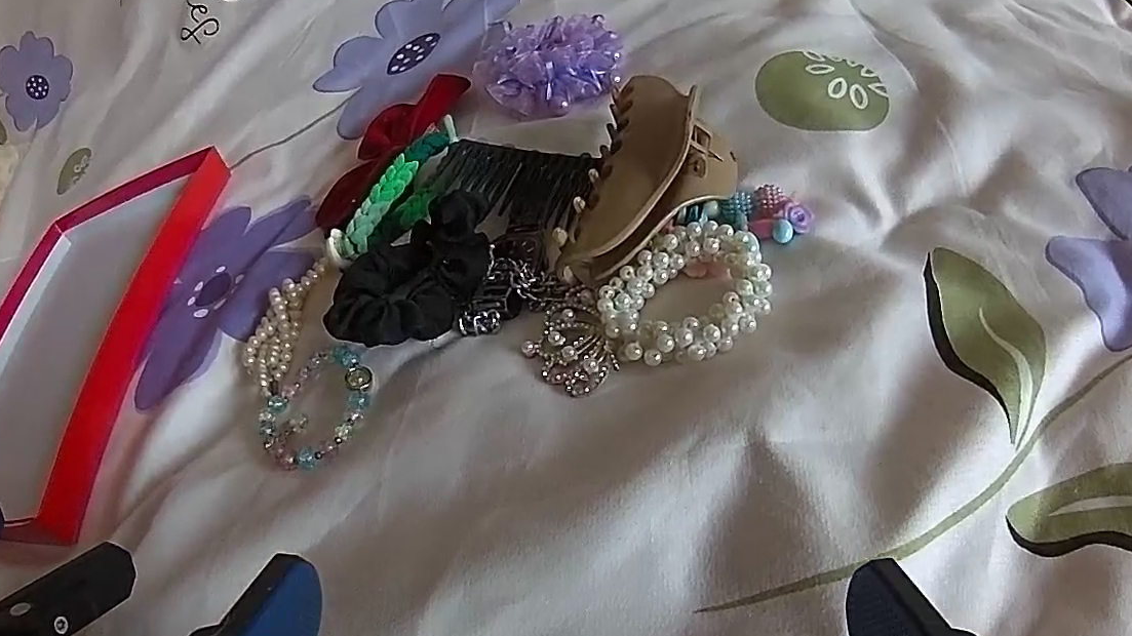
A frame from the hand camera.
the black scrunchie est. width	7.2 centimetres
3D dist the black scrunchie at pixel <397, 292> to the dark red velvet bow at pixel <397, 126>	15.4 centimetres
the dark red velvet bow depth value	34.9 centimetres
